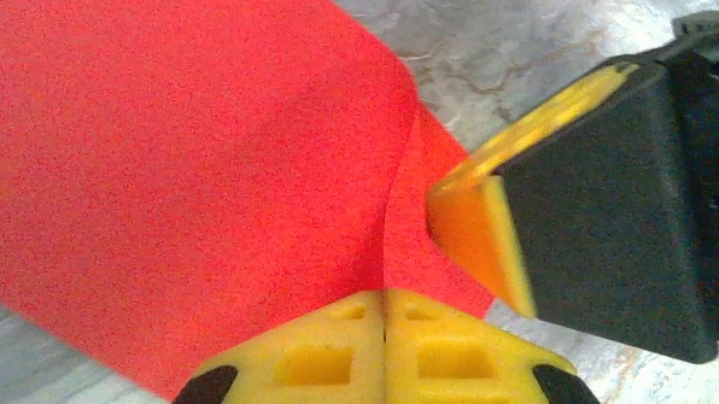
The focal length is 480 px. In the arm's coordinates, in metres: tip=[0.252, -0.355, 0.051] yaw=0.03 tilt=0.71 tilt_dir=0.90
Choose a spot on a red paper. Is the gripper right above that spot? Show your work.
Red paper: pixel (212, 157)
Going straight down, the gripper lands at: (320, 283)
Gap right in the image ≈ -0.027 m
Gap up in the image ≈ 0.032 m
Image right, in the arm's axes = (cos(yaw), sin(yaw)) = (cos(0.03), sin(0.03)) = (1.000, 0.030)
Image up, in the arm's axes = (-sin(yaw), cos(yaw)) = (-0.030, 1.000)
Move = gap right * image right + gap up * image up = -0.027 * (1.000, 0.030) + 0.032 * (-0.030, 1.000) = (-0.028, 0.031) m
Goal = tip + move = (0.252, -0.355) + (-0.028, 0.031) = (0.224, -0.324) m
Length of the move = sqrt((-0.028)^2 + 0.031^2) = 0.042 m
Lined up (within 0.02 m)? 0.042 >= 0.02, so no
